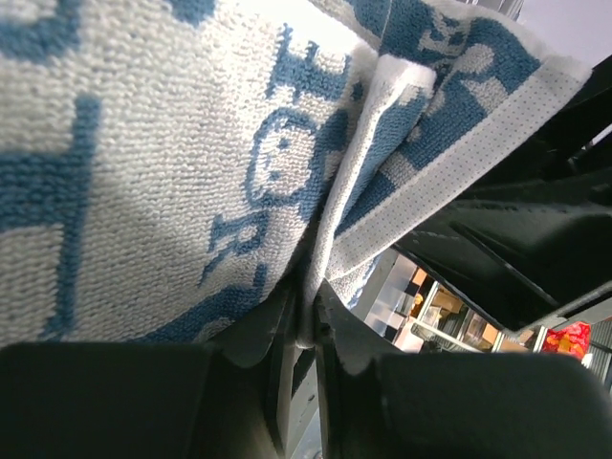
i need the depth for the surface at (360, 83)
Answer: 113 millimetres
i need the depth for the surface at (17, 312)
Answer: 59 millimetres
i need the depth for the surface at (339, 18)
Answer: 105 millimetres
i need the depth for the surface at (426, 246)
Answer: 157 millimetres
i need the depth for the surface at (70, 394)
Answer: 31 millimetres
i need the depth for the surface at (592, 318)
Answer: 145 millimetres
